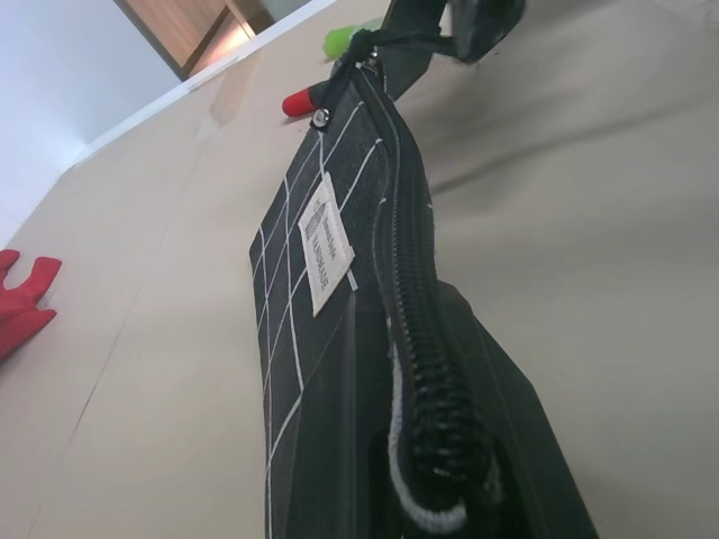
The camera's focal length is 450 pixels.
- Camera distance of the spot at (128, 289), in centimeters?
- Roughly 34 cm.
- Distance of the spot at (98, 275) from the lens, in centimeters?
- Roughly 39 cm.
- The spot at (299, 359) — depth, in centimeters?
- Roughly 14 cm.
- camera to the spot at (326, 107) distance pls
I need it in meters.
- Roughly 0.18 m.
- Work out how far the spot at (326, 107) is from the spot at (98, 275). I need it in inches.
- Roughly 12 in.
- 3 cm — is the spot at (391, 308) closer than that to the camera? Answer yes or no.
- No.
